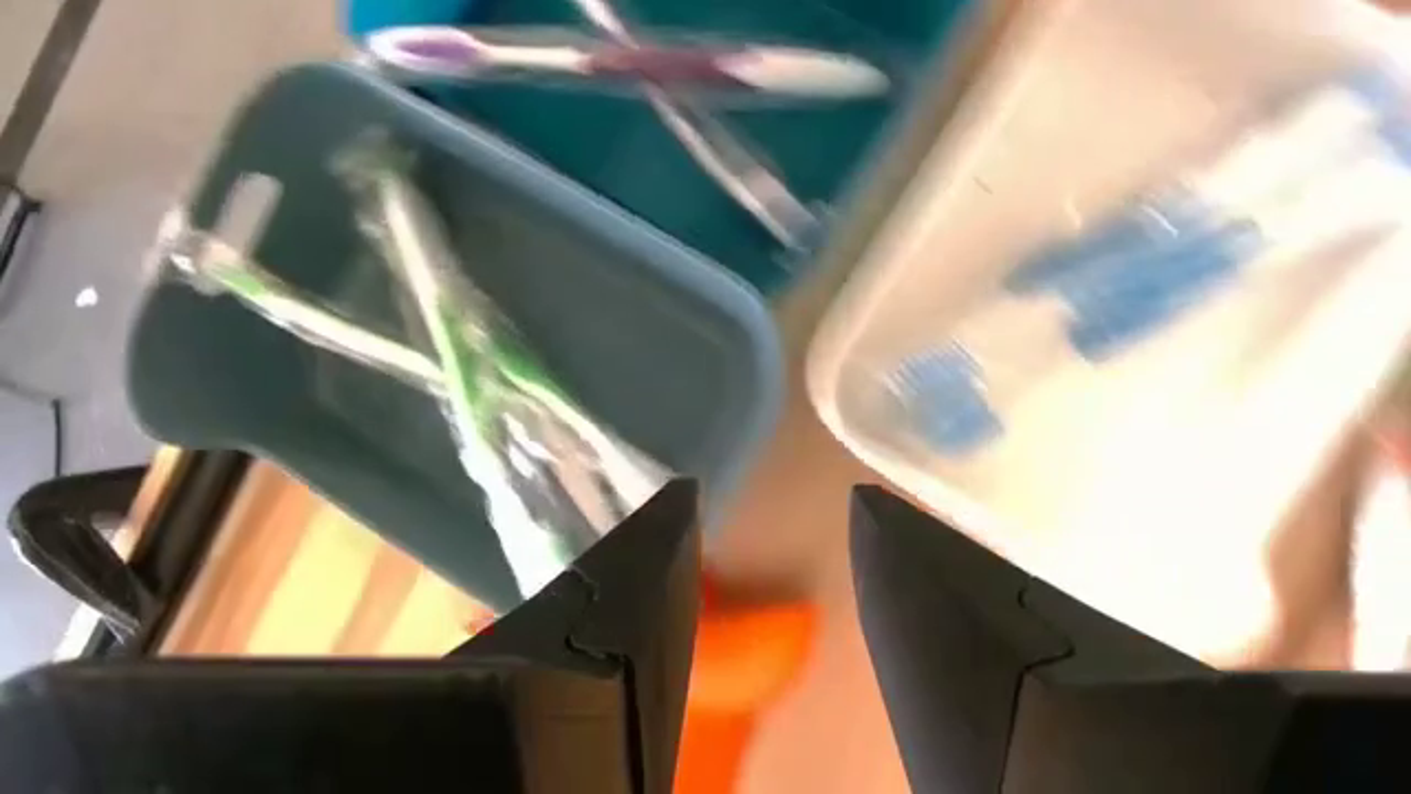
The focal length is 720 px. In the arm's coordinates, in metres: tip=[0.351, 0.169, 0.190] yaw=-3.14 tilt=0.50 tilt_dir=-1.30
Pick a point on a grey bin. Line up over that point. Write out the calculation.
Grey bin: at (245, 398)
Going straight down, the gripper lands at: (802, 508)
Offset right in the picture ≈ -0.194 m
Offset up in the picture ≈ 0.039 m
Picture right, in the arm's axes = (cos(yaw), sin(yaw)) = (cos(-3.14), sin(-3.14)) = (-1.000, -0.002)
Picture up, in the arm's axes = (-sin(yaw), cos(yaw)) = (0.002, -1.000)
Move = offset right · picture right + offset up · picture up = -0.194 · (-1.000, -0.002) + 0.039 · (0.002, -1.000) = (0.194, -0.039) m
New position = tip + move = (0.351, 0.169) + (0.194, -0.039) = (0.545, 0.130) m
Distance to move = √(0.194² + (-0.039)²) = 0.198 m
Lined up to begin with (within 0.02 m)? 0.198 ≥ 0.02, so no
